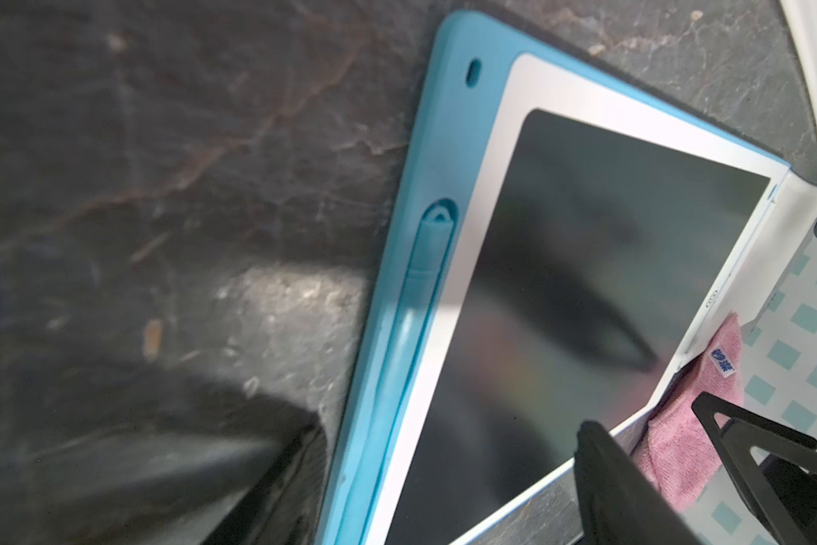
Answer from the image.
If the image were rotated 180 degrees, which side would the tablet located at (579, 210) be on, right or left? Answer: left
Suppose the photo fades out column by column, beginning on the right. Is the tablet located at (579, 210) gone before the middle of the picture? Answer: yes
